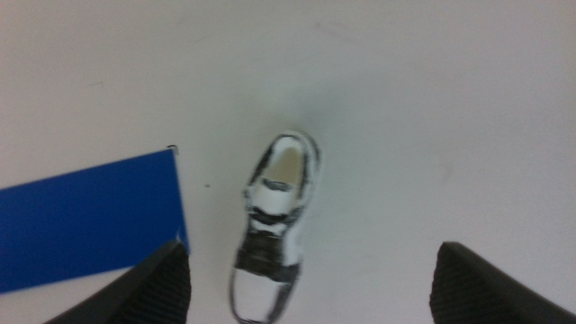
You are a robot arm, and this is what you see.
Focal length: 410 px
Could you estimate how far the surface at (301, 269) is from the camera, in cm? 35.0 cm
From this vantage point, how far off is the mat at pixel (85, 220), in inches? 15.1 in
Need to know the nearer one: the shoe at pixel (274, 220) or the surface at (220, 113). the shoe at pixel (274, 220)
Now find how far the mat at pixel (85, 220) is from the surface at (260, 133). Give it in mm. 184 mm
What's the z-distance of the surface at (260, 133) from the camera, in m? 0.374 m
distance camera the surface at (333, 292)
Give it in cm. 34.4 cm
